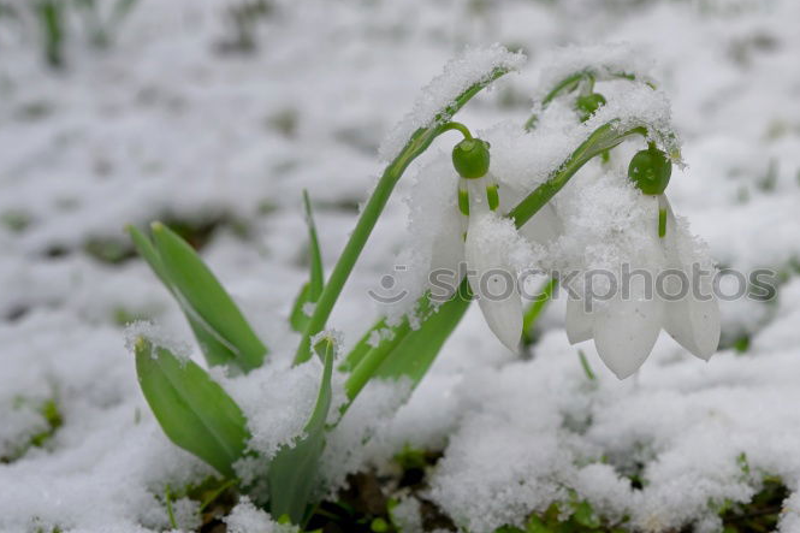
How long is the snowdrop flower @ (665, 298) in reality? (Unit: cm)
3.1 cm.
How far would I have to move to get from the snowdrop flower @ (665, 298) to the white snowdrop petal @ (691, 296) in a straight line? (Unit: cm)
0.4 cm.
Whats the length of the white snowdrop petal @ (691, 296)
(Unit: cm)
2.3 cm.
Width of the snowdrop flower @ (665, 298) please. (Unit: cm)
2.1 cm.
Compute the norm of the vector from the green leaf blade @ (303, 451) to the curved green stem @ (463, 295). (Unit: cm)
3.8 cm.
